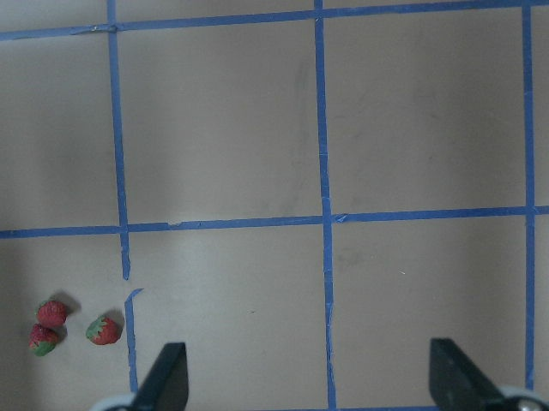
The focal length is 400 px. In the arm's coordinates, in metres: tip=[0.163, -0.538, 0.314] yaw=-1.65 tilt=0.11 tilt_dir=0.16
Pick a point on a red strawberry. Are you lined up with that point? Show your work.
Red strawberry: pixel (43, 342)
Going straight down, the gripper lands at: (296, 255)
Gap right in the picture: about -0.298 m
Gap up in the picture: about -0.095 m
Picture right, in the arm's axes = (cos(yaw), sin(yaw)) = (cos(-1.65), sin(-1.65)) = (-0.079, -0.997)
Picture up, in the arm's axes = (-sin(yaw), cos(yaw)) = (0.997, -0.079)
Move = gap right * picture right + gap up * picture up = -0.298 * (-0.079, -0.997) + (-0.095) * (0.997, -0.079) = (-0.071, 0.305) m
New position = tip + move = (0.163, -0.538) + (-0.071, 0.305) = (0.092, -0.233) m
Distance to move = sqrt((-0.071)^2 + 0.305^2) = 0.313 m
Lined up (within 0.02 m)? 0.313 >= 0.02, so no
